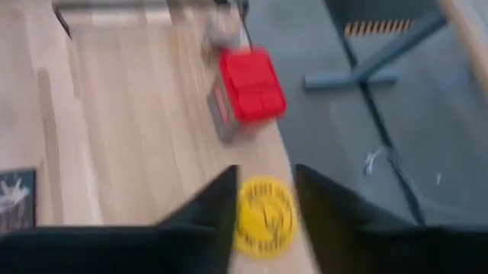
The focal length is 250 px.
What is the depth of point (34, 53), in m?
0.382
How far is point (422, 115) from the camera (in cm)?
153.7
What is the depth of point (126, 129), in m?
0.250
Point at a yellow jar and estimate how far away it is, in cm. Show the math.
Pixel: (264, 215)
Opposite edges: (263, 258), (272, 177)
Size in pixels = √((272 − 263)² + (258 − 177)²) = 81 px
Physical size ≈ 4.9 cm
Distance = focal length × physical size ÷ size in pixels = 250 × 4.9 ÷ 81 = 15.1 cm
